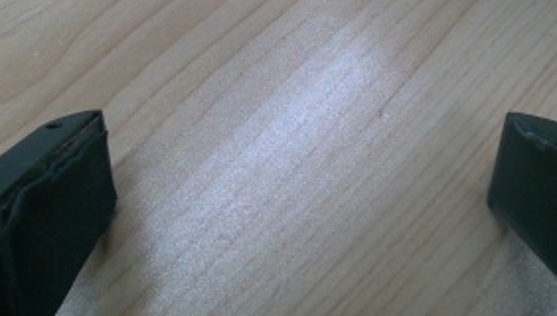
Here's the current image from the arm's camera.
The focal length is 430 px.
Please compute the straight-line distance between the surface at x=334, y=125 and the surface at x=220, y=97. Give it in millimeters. 31 mm
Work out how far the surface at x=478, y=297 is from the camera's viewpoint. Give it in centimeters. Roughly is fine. 10 cm
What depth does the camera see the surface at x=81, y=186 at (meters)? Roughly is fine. 0.08 m
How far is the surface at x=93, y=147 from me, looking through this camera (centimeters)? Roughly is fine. 8 cm
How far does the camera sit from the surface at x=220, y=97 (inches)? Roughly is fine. 4 in
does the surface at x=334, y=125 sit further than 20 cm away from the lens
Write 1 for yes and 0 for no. 0
